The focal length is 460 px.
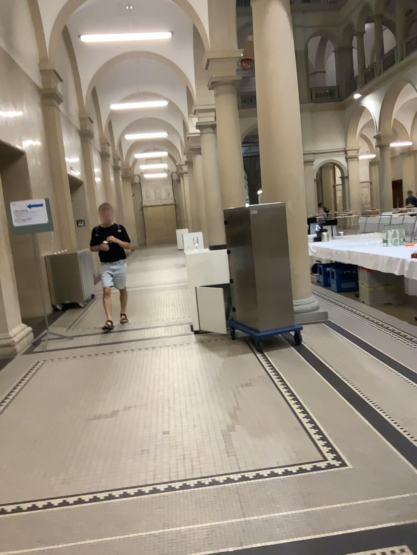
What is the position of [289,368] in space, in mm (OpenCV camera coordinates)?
(713, 833, 4113)

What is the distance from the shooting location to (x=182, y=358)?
474 cm

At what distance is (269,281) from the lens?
4.74 meters

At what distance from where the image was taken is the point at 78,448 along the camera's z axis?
9.70 feet

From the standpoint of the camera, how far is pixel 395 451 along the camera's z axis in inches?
102

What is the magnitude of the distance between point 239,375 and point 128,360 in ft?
4.37

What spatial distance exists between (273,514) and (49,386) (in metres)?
2.68

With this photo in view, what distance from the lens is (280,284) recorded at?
15.6ft

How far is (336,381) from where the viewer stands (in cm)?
369

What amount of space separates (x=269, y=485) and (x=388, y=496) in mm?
578

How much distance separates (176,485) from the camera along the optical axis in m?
2.44

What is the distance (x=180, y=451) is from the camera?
2.81 m

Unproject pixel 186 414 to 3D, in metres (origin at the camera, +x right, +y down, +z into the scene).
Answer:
(-0.16, 1.01, 3.35)

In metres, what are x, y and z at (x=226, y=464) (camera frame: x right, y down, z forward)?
(0.09, 1.08, 2.62)

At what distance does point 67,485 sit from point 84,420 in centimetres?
86

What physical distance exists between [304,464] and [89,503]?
1169mm

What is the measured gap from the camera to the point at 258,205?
15.3 feet

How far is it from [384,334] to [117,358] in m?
2.83
